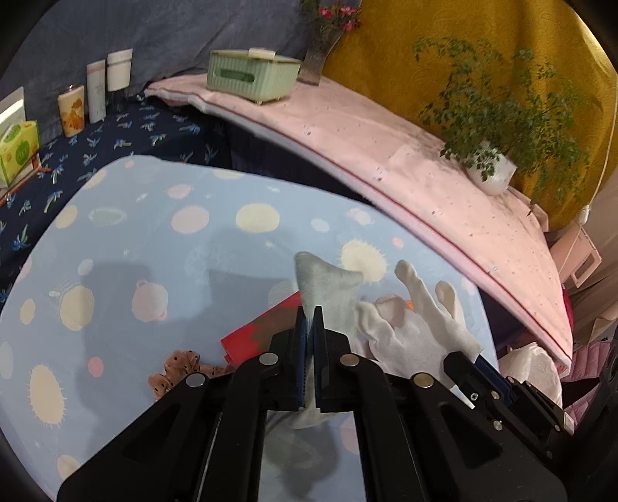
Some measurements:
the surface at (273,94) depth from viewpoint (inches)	17
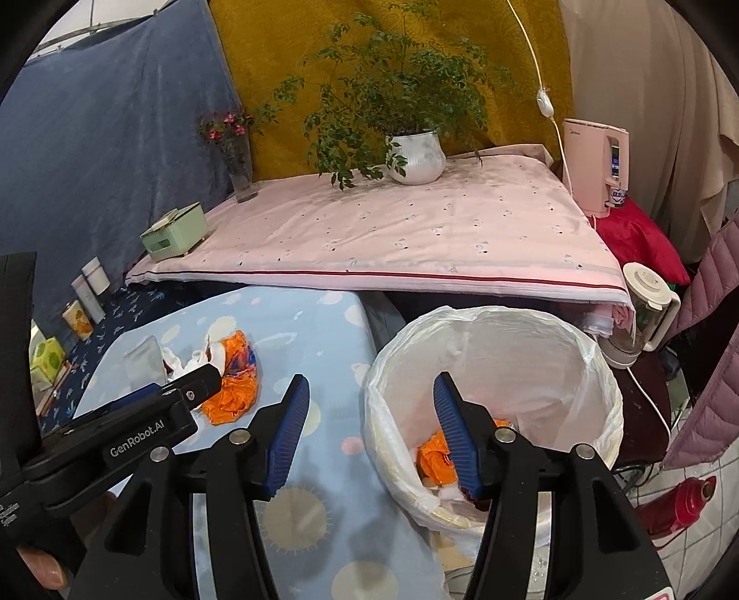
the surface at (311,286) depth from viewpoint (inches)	18
